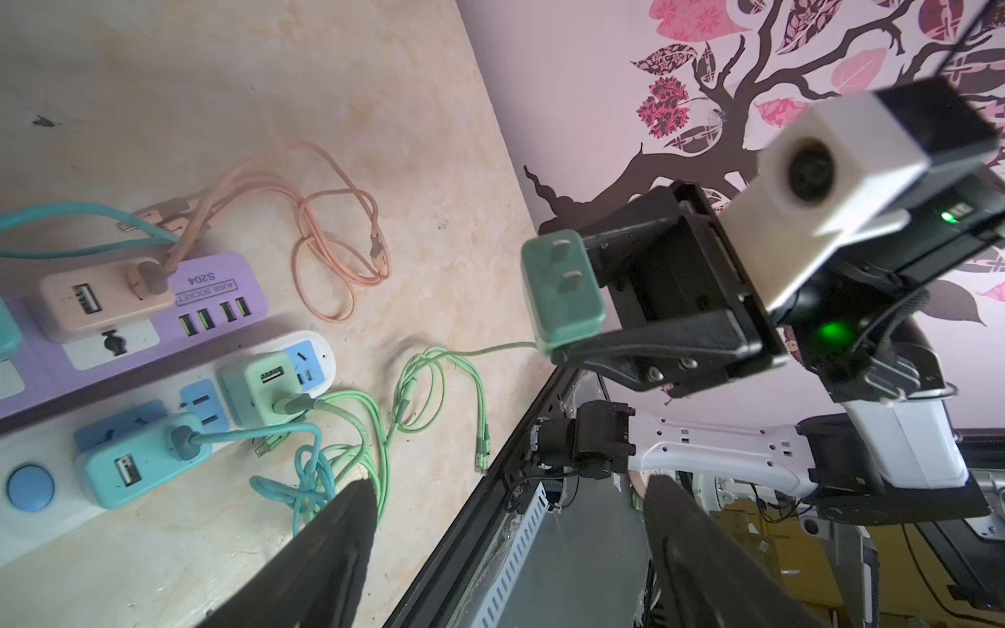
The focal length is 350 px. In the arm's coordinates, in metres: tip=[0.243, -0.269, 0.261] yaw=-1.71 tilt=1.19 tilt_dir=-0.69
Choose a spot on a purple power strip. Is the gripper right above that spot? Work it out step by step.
Purple power strip: pixel (214, 280)
Going straight down, the gripper lands at: (201, 491)
Gap right in the image ≈ -0.039 m, ignoring height (the point only appears right of the landing spot because of the viewpoint)
Gap up in the image ≈ 0.118 m
Image right, in the arm's axes = (cos(yaw), sin(yaw)) = (cos(-1.71), sin(-1.71)) = (-0.139, -0.990)
Image up, in the arm's axes = (-sin(yaw), cos(yaw)) = (0.990, -0.139)
Move = gap right × image right + gap up × image up = -0.039 × (-0.139, -0.990) + 0.118 × (0.990, -0.139) = (0.122, 0.022) m
Goal = tip + move = (0.243, -0.269) + (0.122, 0.022) = (0.365, -0.247) m
Distance to move = √(0.122² + 0.022²) = 0.124 m
Lined up (within 0.02 m)? 0.124 ≥ 0.02, so no
